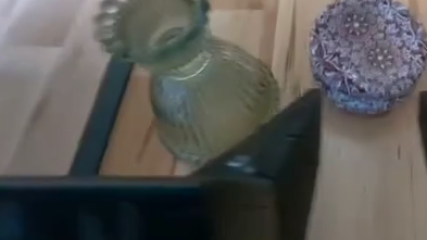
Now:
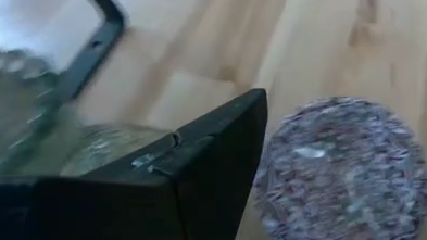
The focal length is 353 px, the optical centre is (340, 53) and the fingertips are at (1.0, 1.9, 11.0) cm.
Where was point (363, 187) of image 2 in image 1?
[384, 44]
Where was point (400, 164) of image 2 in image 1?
[406, 27]
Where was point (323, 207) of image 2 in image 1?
[362, 59]
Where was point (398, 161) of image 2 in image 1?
[404, 26]
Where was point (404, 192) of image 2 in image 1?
[412, 43]
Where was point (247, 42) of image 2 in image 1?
out of view
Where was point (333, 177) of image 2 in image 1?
[364, 42]
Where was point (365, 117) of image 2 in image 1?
[376, 3]
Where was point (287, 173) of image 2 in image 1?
[333, 44]
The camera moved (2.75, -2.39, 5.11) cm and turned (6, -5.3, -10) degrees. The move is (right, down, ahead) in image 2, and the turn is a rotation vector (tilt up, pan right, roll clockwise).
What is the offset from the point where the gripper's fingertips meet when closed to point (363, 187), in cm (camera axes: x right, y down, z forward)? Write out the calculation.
Match in image 1: (384, 44)
Lens distortion: small
With the camera's turn undone = (384, 44) rotated by (-6, 5.3, 10) degrees = (415, 92)
Shift in y = 92 − 187 = -95 px
Pixels from centre = 92 − 53 = 39 px
Depth = (focal length × move down − pixels from centre × move ahead) / shift = (353 × (-2.39) − 39 × 5.11) / (-95) = (-843.67 − 199.29) / (-95) = -1042.96 / (-95) = 11.0 cm
Right of the camera = (x − centre x) × depth / focal length = (363 − 340) × 11.0 / 353 = 0.7 cm
Down from the camera = (y − centre y) × depth / focal length = (187 − 53) × 11.0 / 353 = 4.2 cm
From the fingertips = (right, down, depth) − fingertips = (0.7, 4.2, 11.0) − (1.0, 1.9, 11.0) = (-0.3, 2.3, 0.0) cm
Between the fingers? no
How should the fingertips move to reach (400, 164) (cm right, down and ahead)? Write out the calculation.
Match in image 1: (406, 27)
Lens distortion: small
With the camera's turn undone = (406, 27) rotated by (-6, 5.3, 10) degrees = (441, 79)
Shift in y = 79 − 164 = -85 px
Pixels from centre = 79 − 53 = 26 px
Depth = (focal length × move down − pixels from centre × move ahead) / shift = (353 × (-2.39) − 26 × 5.11) / (-85) = (-843.67 − 132.86) / (-85) = -976.53 / (-85) = 11.5 cm
Right of the camera = (x − centre x) × depth / focal length = (400 − 340) × 11.5 / 353 = 2.0 cm
Down from the camera = (y − centre y) × depth / focal length = (164 − 53) × 11.5 / 353 = 3.6 cm
From the fingertips = (right, down, depth) − fingertips = (2.0, 3.6, 11.5) − (1.0, 1.9, 11.0) = (1.0, 1.7, 0.5) cm
Between the fingers? no
